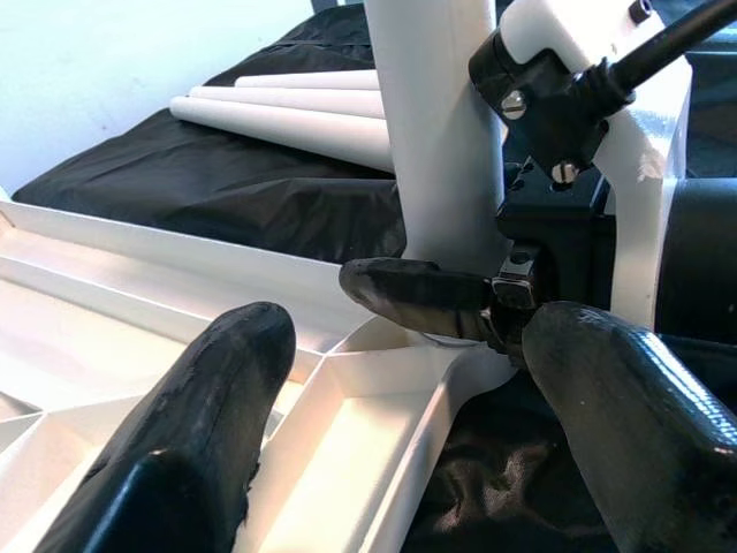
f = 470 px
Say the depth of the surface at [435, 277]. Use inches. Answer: 5.6
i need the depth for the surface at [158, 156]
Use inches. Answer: 16.9
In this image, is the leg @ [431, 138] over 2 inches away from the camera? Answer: Yep
